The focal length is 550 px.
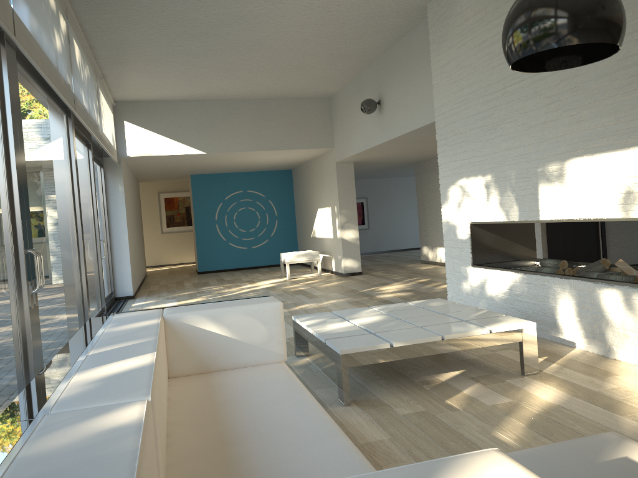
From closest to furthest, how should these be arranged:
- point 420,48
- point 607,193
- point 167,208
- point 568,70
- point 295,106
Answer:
point 607,193, point 568,70, point 420,48, point 295,106, point 167,208

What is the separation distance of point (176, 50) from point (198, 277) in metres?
5.96

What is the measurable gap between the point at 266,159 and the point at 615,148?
7572 mm

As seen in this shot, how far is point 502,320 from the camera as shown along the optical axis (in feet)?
11.2

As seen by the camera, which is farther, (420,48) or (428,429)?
(420,48)

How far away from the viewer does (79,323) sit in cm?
450

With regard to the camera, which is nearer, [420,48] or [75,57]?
[75,57]

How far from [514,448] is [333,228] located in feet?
24.9

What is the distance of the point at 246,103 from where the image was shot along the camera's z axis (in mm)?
8980

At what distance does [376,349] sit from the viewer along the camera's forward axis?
9.90 ft

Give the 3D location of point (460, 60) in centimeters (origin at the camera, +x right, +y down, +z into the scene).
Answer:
(126, -153, 493)

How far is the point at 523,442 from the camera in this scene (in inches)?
92.6

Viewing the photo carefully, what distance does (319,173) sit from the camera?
10.4 metres

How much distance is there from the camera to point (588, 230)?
7.50m

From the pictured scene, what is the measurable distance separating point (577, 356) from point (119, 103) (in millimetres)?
7369

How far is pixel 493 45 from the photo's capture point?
444 centimetres

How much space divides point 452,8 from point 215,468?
4651 millimetres

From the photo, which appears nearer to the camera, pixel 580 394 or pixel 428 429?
pixel 428 429

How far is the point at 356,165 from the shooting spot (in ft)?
33.8

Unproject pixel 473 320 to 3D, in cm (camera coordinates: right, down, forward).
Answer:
(97, 56, 349)

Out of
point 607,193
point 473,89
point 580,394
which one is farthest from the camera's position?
point 473,89

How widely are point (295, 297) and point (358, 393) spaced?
423 cm

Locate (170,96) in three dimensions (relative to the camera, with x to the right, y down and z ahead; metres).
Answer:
(-2.26, -2.06, 8.39)
